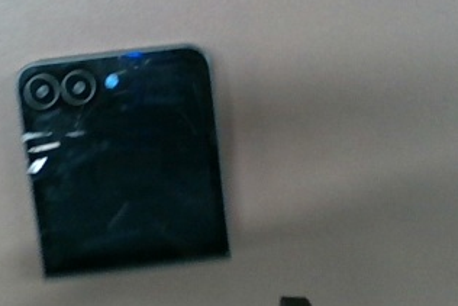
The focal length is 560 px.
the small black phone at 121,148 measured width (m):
0.073
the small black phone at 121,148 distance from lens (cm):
21.4
